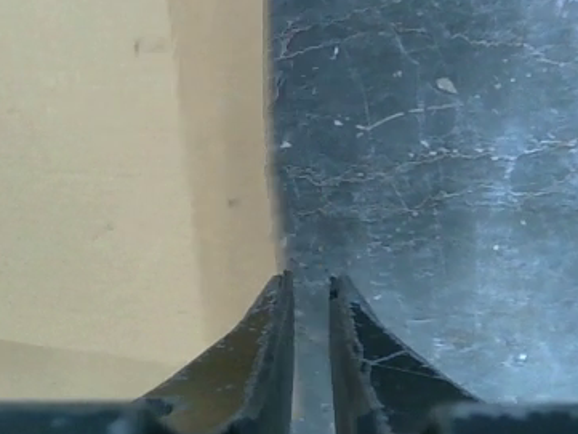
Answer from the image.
depth order the spot at pixel column 116, row 388 vs the spot at pixel column 333, row 2 - farther = spot at pixel column 333, row 2
measured depth of the spot at pixel column 340, row 127 (centimeters) = 28
depth of the spot at pixel column 329, row 170 (centimeters) = 29
camera range to the spot at pixel column 532, row 21 (centimeters) = 26
distance from the spot at pixel column 333, row 2 to the spot at pixel column 340, row 127 (centimeters) = 6
